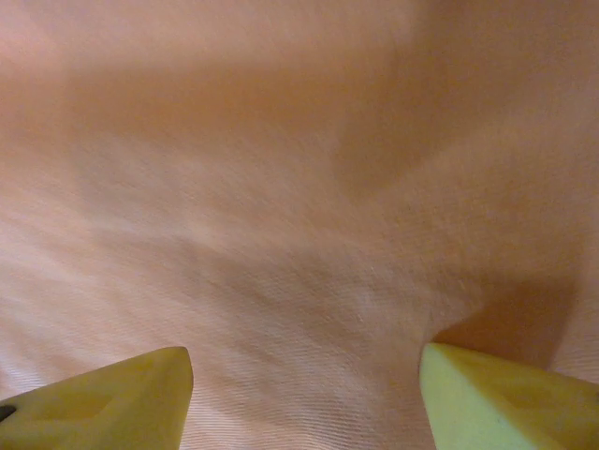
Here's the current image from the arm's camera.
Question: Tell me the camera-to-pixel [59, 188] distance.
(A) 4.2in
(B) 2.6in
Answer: (A)

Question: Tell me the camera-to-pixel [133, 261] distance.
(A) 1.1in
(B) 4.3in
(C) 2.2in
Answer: (B)

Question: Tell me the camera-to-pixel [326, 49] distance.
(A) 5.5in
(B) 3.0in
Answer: (B)

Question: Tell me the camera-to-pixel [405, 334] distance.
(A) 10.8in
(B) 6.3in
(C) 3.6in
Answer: (C)

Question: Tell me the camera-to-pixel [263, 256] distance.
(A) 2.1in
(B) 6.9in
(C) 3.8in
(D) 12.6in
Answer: (C)

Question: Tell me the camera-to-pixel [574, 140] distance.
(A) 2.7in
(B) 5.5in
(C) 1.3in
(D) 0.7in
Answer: (A)

